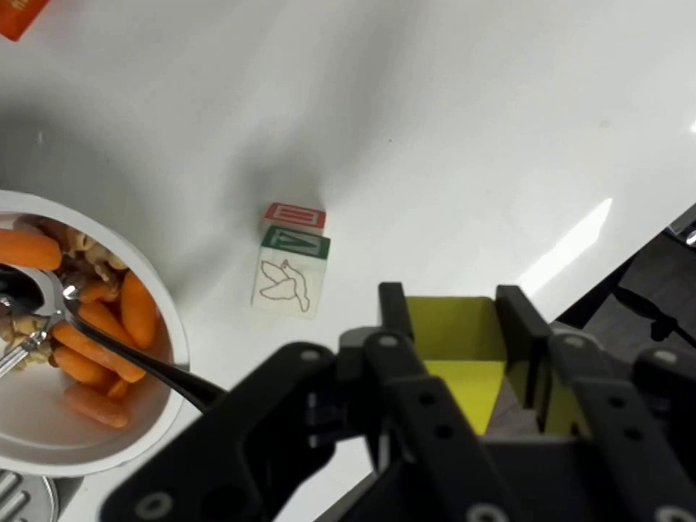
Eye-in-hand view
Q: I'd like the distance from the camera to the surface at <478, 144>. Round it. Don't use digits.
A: Twenty-seven centimetres
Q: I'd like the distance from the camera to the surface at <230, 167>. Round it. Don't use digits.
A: Twenty-eight centimetres
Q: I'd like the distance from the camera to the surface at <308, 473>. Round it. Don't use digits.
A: Twelve centimetres
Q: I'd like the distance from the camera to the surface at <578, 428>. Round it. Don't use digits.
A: Ten centimetres
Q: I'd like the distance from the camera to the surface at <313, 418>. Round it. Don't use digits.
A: Twelve centimetres
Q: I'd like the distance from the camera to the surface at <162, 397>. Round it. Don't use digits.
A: Twenty-eight centimetres
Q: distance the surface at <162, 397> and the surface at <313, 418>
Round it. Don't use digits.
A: Nineteen centimetres
